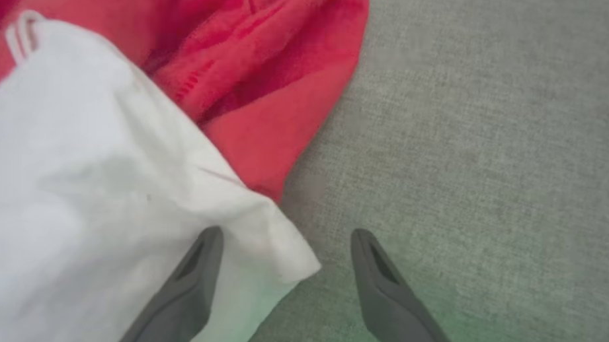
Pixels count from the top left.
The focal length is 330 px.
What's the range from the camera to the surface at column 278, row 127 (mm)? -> 110 mm
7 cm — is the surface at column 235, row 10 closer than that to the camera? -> Nope
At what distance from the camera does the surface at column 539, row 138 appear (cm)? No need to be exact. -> 13 cm
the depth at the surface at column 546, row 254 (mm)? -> 114 mm
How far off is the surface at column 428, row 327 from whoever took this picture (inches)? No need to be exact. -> 3 in
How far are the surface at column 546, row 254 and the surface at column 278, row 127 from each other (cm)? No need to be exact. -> 10 cm
